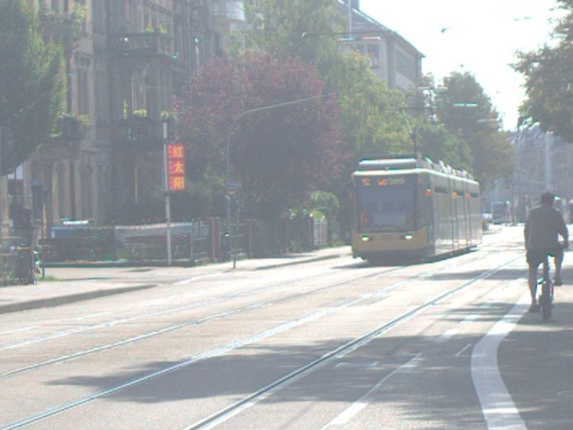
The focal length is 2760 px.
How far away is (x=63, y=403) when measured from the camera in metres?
22.1

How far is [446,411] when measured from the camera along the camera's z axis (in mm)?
20114

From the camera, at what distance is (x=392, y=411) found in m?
20.2

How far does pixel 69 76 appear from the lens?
76.6 m

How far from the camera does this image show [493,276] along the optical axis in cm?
3847
